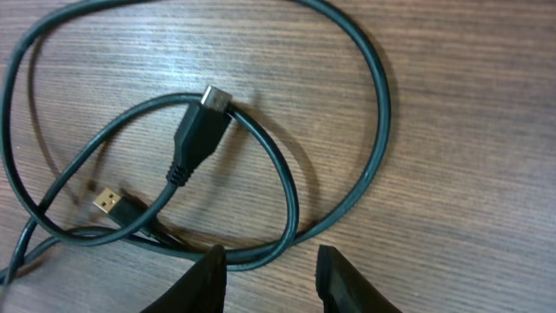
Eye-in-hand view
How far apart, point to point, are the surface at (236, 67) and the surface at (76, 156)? About 12.7 cm.
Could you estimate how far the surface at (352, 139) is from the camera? About 13.4 cm.
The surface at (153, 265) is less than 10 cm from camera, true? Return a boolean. False
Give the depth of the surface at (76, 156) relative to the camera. About 18.5 cm.
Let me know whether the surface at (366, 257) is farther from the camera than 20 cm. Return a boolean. False
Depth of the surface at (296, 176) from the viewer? About 14.4 cm.
